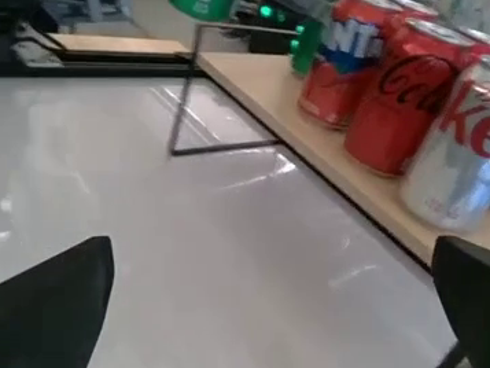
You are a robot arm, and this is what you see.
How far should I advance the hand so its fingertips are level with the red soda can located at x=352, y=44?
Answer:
31.8 centimeters.
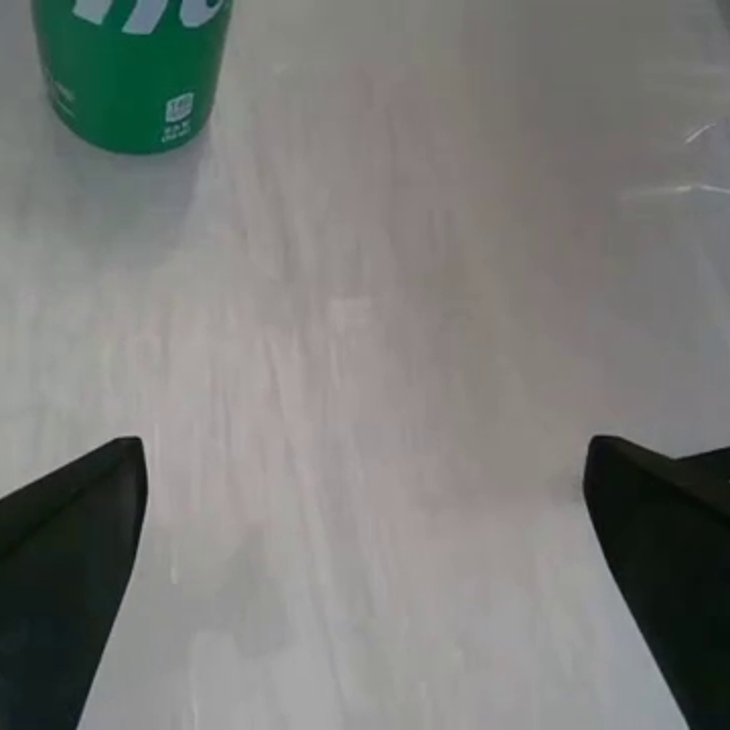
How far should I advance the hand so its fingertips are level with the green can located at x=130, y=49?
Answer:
13.4 centimeters.
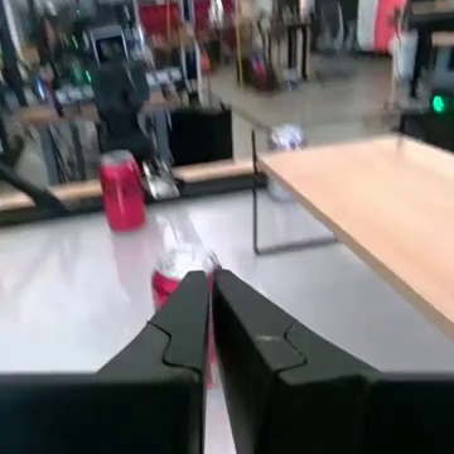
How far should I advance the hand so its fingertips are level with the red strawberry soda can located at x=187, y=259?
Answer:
22.5 centimeters.
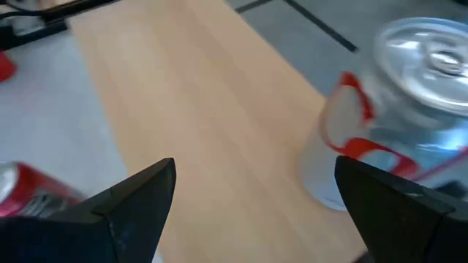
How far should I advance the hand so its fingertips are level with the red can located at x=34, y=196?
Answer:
10.3 centimeters.
